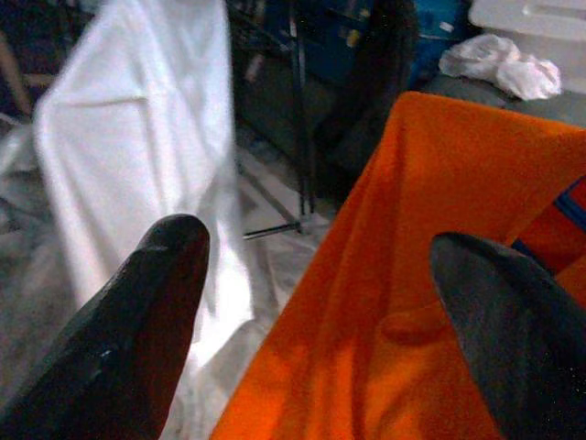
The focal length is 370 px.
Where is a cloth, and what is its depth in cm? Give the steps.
Pixel: (487, 57)
Opposite edges: (450, 48), (560, 83)
Size in the image = sqrt((560 - 450)^2 + (83 - 48)^2) = 115 px
Actual size: about 23.4 cm
Depth = focal length * actual size / size in the image = 370 * 23.4 / 115 = 75.3 cm
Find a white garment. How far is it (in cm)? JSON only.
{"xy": [135, 123], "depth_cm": 34.3}
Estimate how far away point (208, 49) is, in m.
0.435
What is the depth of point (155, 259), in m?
0.072
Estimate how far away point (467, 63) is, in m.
0.809
